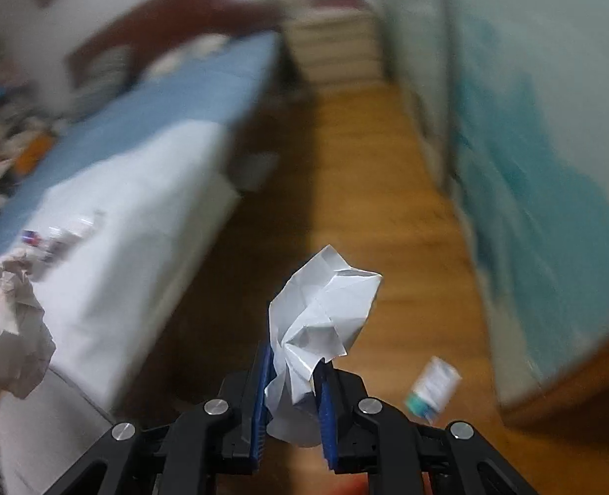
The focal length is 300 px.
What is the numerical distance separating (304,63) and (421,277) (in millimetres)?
1420

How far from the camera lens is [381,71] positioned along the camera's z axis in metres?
1.581

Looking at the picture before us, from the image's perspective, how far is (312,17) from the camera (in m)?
1.362

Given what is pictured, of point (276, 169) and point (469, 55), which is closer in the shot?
point (469, 55)

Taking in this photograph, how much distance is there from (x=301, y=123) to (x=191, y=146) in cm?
106.0

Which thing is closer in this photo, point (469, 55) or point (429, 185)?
point (469, 55)

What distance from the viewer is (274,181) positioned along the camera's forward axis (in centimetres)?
127.8

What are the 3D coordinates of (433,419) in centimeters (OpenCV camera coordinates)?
(32.1, 40.7, 60.5)

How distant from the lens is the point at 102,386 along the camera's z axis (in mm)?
295

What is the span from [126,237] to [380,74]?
5.663 feet

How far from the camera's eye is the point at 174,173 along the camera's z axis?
0.556m

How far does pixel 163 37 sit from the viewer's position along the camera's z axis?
154.3cm

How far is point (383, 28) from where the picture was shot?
1391 mm

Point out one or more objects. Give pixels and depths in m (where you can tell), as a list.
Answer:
- bed (152, 168): 0.554 m
- wooden floor (364, 193): 1.099 m
- crumpled white paper (322, 308): 0.109 m
- small white-and-teal packet (431, 389): 0.651 m
- teal patterned wall (562, 158)

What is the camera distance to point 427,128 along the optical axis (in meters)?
1.006

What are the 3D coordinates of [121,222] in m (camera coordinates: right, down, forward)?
(-0.304, -0.049, 0.443)

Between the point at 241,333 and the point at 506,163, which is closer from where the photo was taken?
the point at 506,163

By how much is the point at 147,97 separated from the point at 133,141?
635 mm
